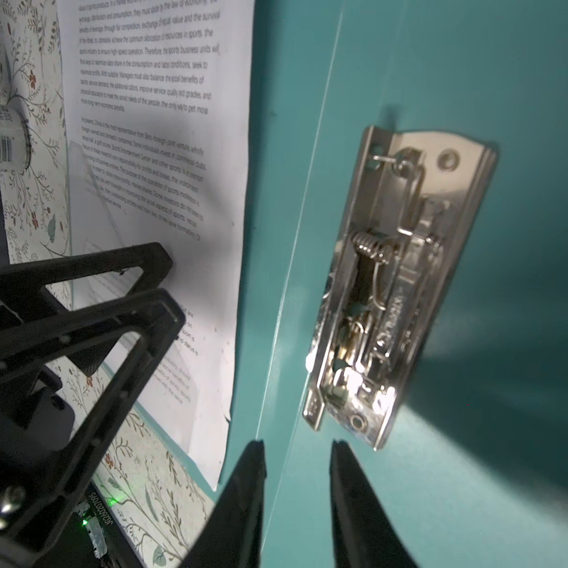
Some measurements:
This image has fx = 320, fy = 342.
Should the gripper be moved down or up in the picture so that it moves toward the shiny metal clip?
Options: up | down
up

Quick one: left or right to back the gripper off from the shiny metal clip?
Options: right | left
left

